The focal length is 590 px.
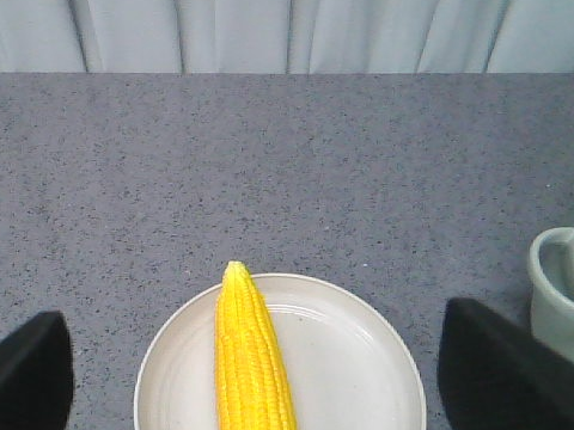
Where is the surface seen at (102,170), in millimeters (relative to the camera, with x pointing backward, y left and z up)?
(-592, 187, 45)

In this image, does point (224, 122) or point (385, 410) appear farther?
point (224, 122)

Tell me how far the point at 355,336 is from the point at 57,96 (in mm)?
450

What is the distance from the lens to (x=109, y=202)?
563mm

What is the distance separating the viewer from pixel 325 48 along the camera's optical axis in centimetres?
69.8

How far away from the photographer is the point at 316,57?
709 mm

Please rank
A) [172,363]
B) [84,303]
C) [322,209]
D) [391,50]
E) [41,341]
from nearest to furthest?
1. [41,341]
2. [172,363]
3. [84,303]
4. [322,209]
5. [391,50]

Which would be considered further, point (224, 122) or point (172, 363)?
point (224, 122)

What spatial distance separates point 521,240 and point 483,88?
0.24 metres

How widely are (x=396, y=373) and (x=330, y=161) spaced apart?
9.79 inches

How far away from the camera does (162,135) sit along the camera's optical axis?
24.92 inches

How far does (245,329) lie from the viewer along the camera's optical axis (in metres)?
0.41

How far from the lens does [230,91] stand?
692 millimetres

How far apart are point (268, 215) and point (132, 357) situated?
18.1 cm

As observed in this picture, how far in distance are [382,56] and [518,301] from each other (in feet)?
1.14

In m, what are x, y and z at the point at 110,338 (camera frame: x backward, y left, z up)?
(-0.462, 0.137, -0.097)

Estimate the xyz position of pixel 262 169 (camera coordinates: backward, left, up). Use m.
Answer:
(-0.602, 0.025, 0.047)

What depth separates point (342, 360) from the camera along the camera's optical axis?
44.7 cm

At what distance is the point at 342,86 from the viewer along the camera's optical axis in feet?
2.32

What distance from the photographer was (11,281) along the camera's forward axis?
495mm

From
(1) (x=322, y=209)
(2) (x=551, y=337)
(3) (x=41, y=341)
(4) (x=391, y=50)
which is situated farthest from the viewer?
(4) (x=391, y=50)

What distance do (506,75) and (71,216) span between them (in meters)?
0.53

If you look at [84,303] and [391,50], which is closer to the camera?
[84,303]
